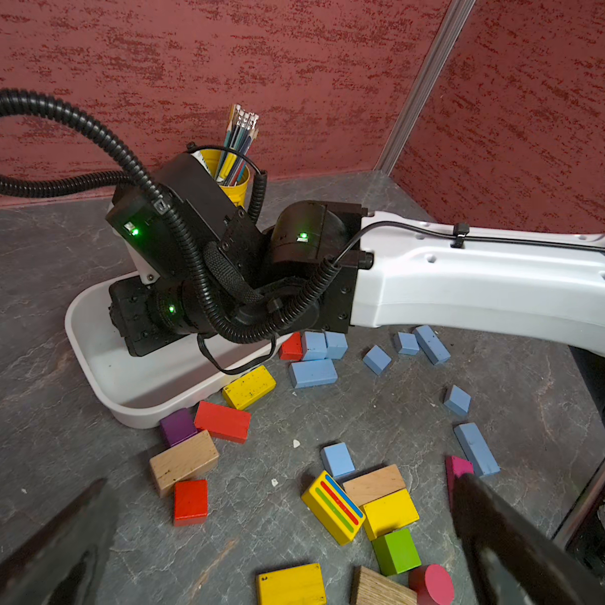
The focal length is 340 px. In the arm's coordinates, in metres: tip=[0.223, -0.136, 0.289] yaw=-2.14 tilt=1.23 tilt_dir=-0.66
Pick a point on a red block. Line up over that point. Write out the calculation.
Red block: pixel (190, 502)
Spot straight below the gripper: (202, 591)
Gap right in the image ≈ -0.022 m
Gap up in the image ≈ 0.057 m
Image right, in the arm's axes = (cos(yaw), sin(yaw)) = (cos(-2.14), sin(-2.14)) = (-0.539, -0.842)
Image up, in the arm's axes = (-sin(yaw), cos(yaw)) = (0.842, -0.539)
Move = gap right * image right + gap up * image up = -0.022 * (-0.539, -0.842) + 0.057 * (0.842, -0.539) = (0.060, -0.012) m
Target = tip + move = (0.223, -0.136) + (0.060, -0.012) = (0.283, -0.148) m
Distance to move = sqrt(0.060^2 + (-0.012)^2) = 0.061 m
Lined up before the move (within 0.02 m)? 0.061 >= 0.02, so no
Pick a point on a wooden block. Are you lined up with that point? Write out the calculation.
Wooden block: pixel (183, 460)
Spot straight below the gripper: (202, 591)
Gap right in the image ≈ -0.035 m
Gap up in the image ≈ 0.090 m
Image right, in the arm's axes = (cos(yaw), sin(yaw)) = (cos(-2.14), sin(-2.14)) = (-0.539, -0.842)
Image up, in the arm's axes = (-sin(yaw), cos(yaw)) = (0.842, -0.539)
Move = gap right * image right + gap up * image up = -0.035 * (-0.539, -0.842) + 0.090 * (0.842, -0.539) = (0.095, -0.019) m
Target = tip + move = (0.223, -0.136) + (0.095, -0.019) = (0.318, -0.155) m
Distance to move = sqrt(0.095^2 + (-0.019)^2) = 0.097 m
Lined up (within 0.02 m)? 0.097 >= 0.02, so no
